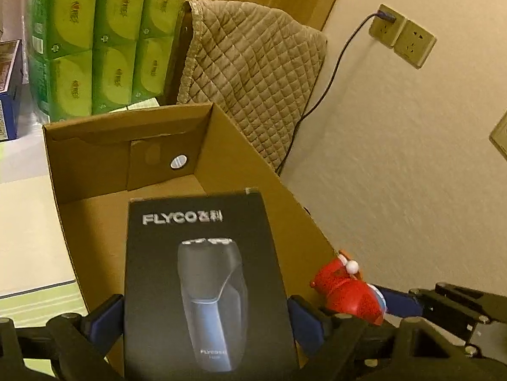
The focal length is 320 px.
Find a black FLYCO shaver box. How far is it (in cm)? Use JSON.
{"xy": [206, 309], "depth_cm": 12.7}
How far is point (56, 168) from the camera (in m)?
0.34
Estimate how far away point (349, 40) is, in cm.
63.3
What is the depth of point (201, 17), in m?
0.53
